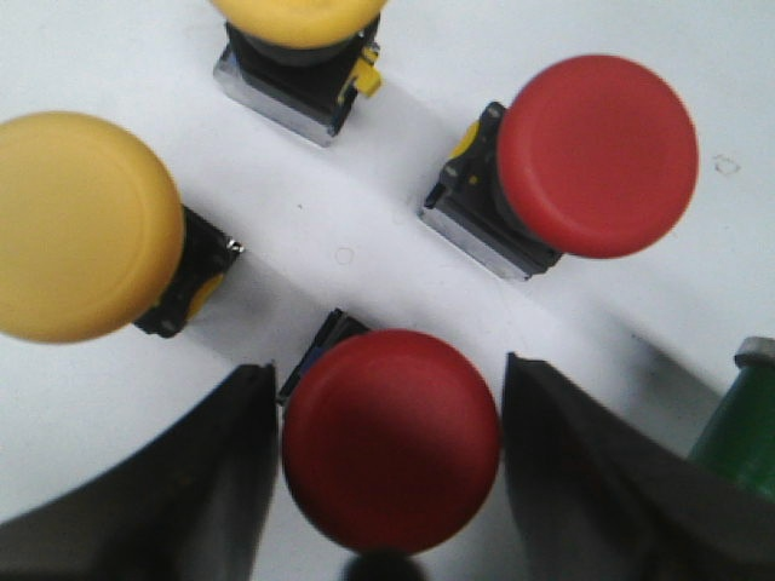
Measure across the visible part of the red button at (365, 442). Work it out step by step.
Real span ≈ 3.8 cm
Endpoints: (282, 442), (499, 442)
Apparent span = 499 - 282 = 217 px
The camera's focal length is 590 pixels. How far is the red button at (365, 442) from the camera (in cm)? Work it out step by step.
Distance = focal length × real span / apparent span = 590 × 3.8 / 217 = 10.3 cm
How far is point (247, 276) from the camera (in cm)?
17.4
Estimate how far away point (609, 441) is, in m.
0.09
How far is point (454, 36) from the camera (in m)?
0.19
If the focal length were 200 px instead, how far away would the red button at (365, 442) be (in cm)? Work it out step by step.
Distance = focal length × real span / apparent span = 200 × 3.8 / 217 = 3.5 cm
